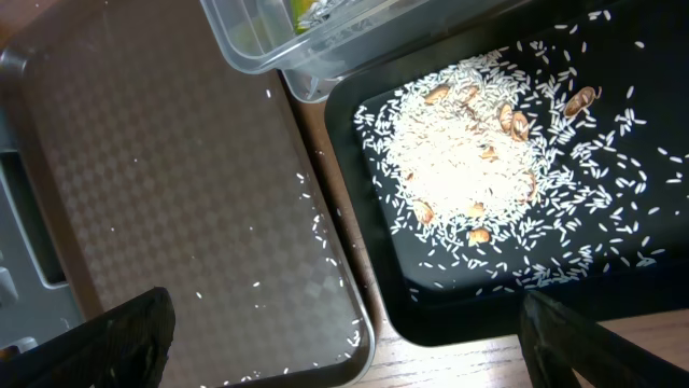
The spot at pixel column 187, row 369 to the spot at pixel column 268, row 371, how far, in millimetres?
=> I get 91 millimetres.
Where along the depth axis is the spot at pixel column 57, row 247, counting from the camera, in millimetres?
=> Depth: 363 millimetres.
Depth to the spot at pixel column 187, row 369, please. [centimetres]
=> Somewhere near 34.5 centimetres.
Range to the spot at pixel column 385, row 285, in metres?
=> Around 0.258 metres.
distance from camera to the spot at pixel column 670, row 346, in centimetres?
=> 22.6 centimetres or so.
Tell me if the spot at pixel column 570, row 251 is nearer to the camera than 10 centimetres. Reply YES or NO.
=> NO
